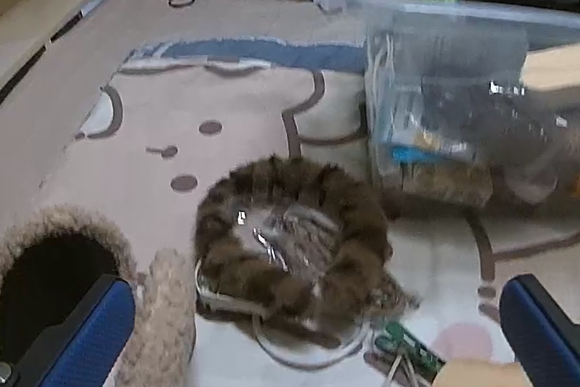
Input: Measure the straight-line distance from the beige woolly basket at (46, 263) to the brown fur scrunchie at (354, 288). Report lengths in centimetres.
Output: 19.4 centimetres or so.
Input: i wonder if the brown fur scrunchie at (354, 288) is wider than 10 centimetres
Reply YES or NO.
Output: YES
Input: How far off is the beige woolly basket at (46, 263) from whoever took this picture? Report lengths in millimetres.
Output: 226 millimetres or so.
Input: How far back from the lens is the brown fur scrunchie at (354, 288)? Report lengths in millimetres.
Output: Estimated at 265 millimetres.
